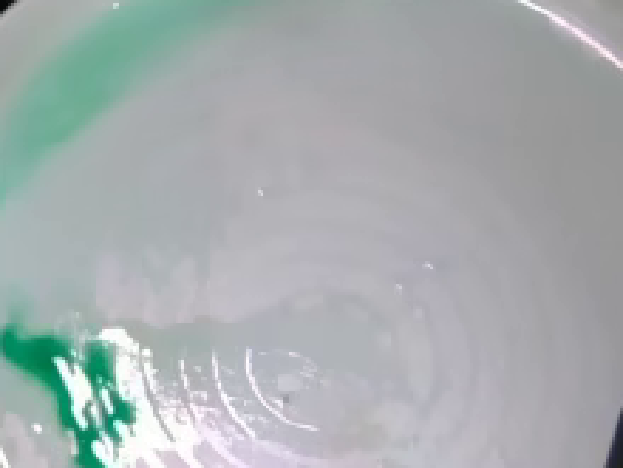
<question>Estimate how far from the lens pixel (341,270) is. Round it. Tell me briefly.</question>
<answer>Around 19 centimeters.</answer>
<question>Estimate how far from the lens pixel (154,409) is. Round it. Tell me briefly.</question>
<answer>Around 20 centimeters.</answer>
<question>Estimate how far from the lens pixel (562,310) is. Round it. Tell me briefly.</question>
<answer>Around 19 centimeters.</answer>
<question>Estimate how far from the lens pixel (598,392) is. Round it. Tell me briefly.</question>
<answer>Around 19 centimeters.</answer>
